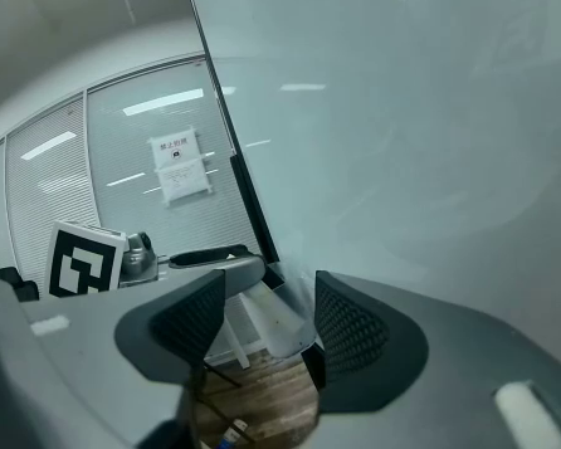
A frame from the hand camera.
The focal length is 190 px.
What's the front-to-back distance from the spot at pixel (305, 216) to the spot at pixel (156, 185), relative to the camera? (in centimetres)
Answer: Approximately 92.8cm.
How far is the spot at pixel (359, 211) from me, looking through this camera? (in centimetres)
Answer: Approximately 10.8cm.
From this vantage point, how far off is the spot at pixel (237, 172)? (in centimetres)
Answer: Approximately 27.9cm.
Measure the spot at pixel (359, 211) to the spot at pixel (354, 24), straight line. (in centimetres)
Answer: Approximately 9.7cm.
Distance of the spot at pixel (315, 170) from camera < 5.8cm? Reply YES or NO.
Answer: NO.
How far back from the spot at pixel (354, 24) is the spot at pixel (198, 92) along the optical axis? (in centimetres)
Answer: Approximately 105.2cm.
